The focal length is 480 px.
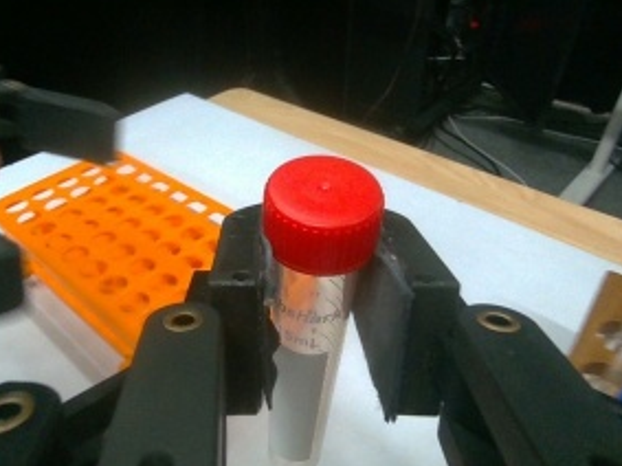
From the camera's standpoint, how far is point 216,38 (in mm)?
1538

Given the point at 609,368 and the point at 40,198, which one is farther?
the point at 40,198

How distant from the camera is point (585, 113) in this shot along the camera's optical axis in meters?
2.035

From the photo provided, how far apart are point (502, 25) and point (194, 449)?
212.3 centimetres

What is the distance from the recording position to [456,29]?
1901mm

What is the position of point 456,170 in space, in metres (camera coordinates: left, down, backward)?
(-0.156, -0.068, -0.533)

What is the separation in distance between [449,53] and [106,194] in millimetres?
1694

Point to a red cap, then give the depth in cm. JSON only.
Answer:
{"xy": [324, 216], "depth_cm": 7.3}

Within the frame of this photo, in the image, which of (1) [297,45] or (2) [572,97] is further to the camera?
(2) [572,97]

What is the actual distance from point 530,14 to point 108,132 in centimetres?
179.8

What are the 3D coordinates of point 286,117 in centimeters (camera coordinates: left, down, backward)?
(3.3, -15.2, -62.6)

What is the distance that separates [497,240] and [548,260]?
3.9cm

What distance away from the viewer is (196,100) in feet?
2.054

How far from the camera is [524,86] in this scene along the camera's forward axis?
5.626 ft

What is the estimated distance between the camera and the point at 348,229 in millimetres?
74

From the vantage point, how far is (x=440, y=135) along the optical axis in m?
1.882

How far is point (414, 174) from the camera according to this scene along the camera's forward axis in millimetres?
524
